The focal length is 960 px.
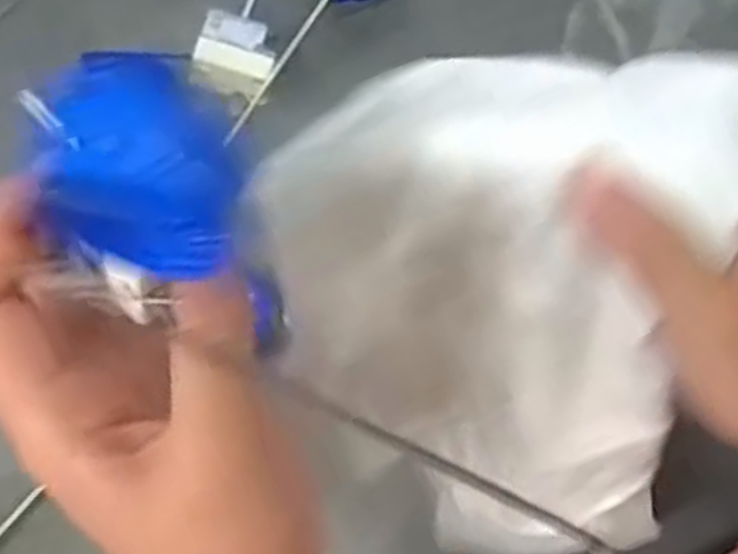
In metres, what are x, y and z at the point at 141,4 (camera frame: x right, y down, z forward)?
(-0.111, -0.137, 0.507)

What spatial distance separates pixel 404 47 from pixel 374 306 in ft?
0.706

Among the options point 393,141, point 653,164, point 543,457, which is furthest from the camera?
point 543,457

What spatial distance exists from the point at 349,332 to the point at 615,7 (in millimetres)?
246

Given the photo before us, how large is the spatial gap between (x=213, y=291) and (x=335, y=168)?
61mm

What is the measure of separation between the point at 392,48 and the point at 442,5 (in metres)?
0.034

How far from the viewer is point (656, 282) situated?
0.249 meters

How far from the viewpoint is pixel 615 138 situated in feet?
0.795

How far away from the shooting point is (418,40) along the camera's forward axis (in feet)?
1.583

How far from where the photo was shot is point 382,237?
0.286 meters

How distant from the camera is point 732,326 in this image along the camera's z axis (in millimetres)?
241

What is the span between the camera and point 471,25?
0.480 metres

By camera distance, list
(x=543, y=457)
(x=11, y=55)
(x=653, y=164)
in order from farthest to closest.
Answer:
(x=11, y=55)
(x=543, y=457)
(x=653, y=164)

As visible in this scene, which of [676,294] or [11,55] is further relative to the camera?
[11,55]

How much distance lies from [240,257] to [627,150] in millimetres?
100

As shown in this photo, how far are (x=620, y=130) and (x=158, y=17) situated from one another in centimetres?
31.7

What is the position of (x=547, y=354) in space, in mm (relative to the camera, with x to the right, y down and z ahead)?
(54, 24, 291)

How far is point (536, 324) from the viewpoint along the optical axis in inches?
11.30

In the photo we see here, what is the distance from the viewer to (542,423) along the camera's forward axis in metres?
0.302

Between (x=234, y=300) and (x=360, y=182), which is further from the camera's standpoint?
(x=360, y=182)

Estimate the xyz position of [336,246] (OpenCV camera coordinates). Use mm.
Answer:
(-9, -9, 296)

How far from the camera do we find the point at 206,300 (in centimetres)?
24.0
